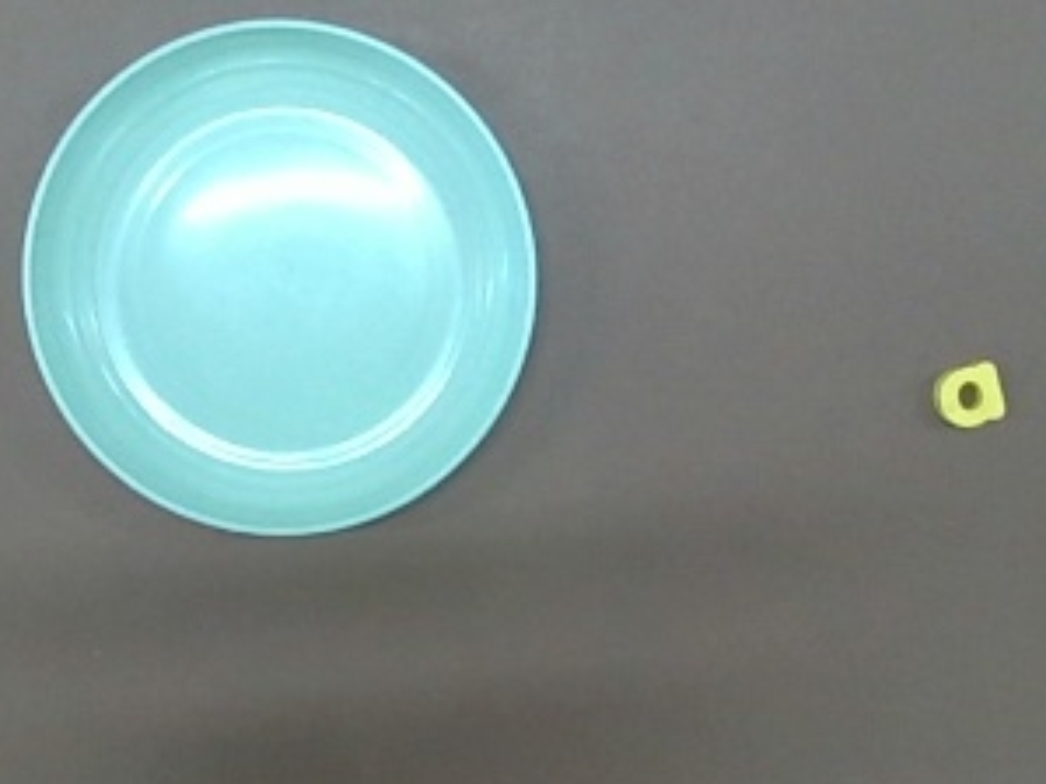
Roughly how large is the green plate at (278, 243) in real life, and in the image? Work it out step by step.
Physical span ≈ 19.6 cm
Edge pixels: (279, 22), (279, 533)
Span in pixels = 533 - 22 = 511 px
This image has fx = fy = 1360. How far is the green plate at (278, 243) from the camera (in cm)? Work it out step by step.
Depth = focal length × physical span / span in pixels = 1360 × 19.6 / 511 = 52.2 cm
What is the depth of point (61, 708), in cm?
56.6
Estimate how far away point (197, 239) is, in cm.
53.8
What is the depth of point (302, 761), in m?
0.57
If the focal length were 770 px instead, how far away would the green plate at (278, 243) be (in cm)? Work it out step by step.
Depth = focal length × physical span / span in pixels = 770 × 19.6 / 511 = 29.5 cm
